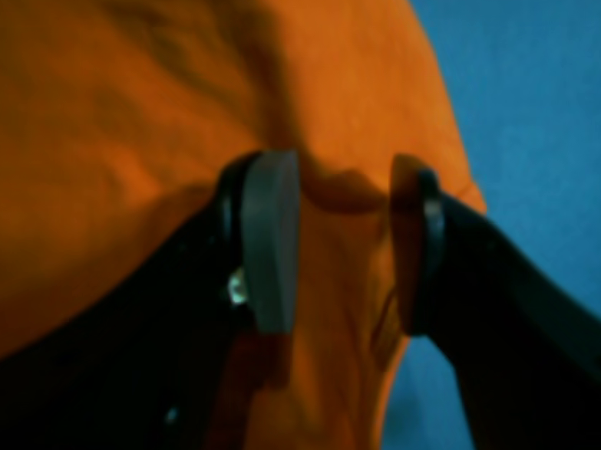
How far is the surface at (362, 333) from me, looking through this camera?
In this image, the depth of the surface at (362, 333) is roughly 0.119 m.
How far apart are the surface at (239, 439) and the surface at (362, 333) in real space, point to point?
The surface at (239, 439) and the surface at (362, 333) are 0.048 m apart.
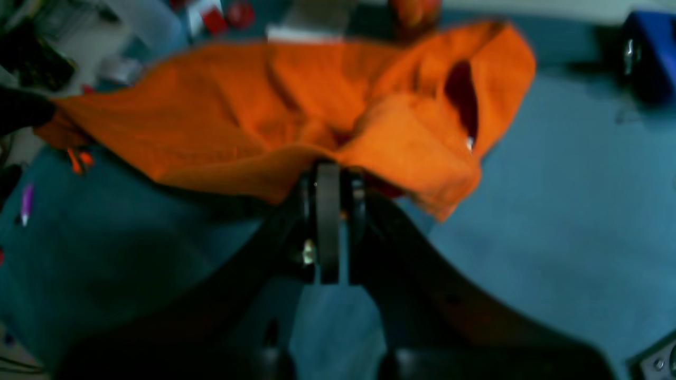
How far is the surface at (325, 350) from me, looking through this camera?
In this image, the depth of the surface at (325, 350) is roughly 0.261 m.
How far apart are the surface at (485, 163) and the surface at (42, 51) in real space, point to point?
The surface at (485, 163) and the surface at (42, 51) are 0.815 m apart.
